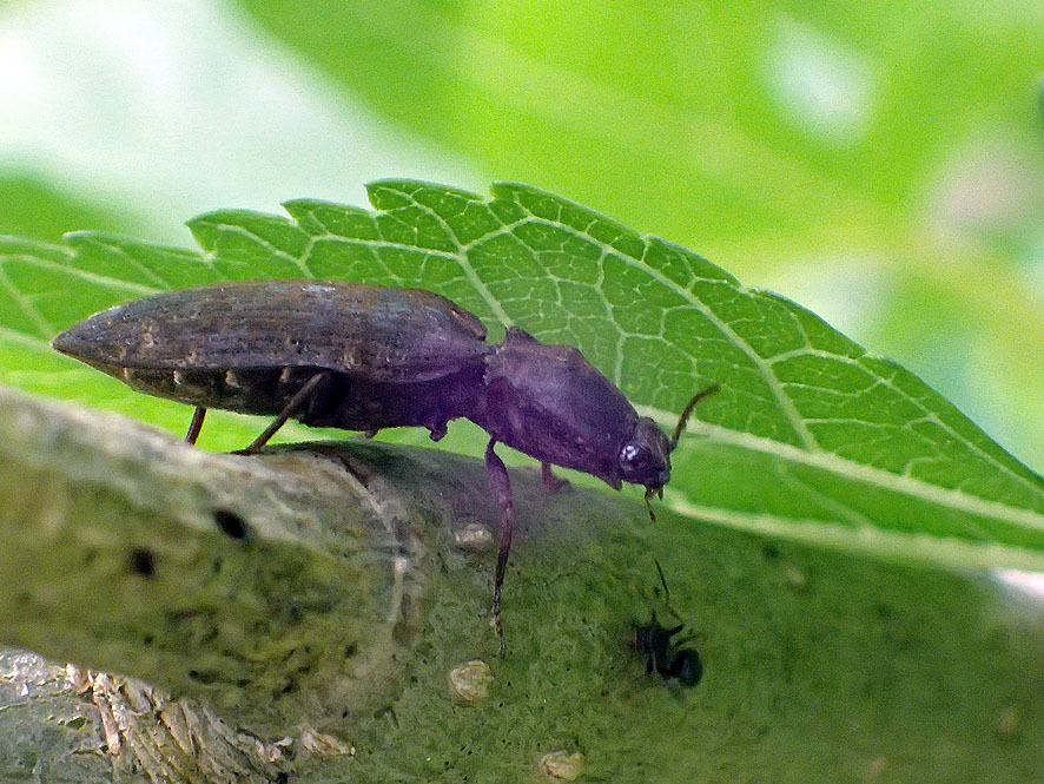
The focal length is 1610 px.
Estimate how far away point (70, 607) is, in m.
0.030
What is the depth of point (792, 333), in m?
0.038
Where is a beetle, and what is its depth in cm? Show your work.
Pixel: (377, 374)
Edge pixels: (71, 327), (679, 435)
Span in the image = sqrt((679 - 71)^2 + (435 - 327)^2) = 618 px
Actual span ≈ 1.7 cm
Depth = focal length * actual span / span in the image = 1610 * 1.7 / 618 = 4.4 cm
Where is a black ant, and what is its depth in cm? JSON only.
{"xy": [667, 647], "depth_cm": 3.6}
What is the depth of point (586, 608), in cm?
3.6
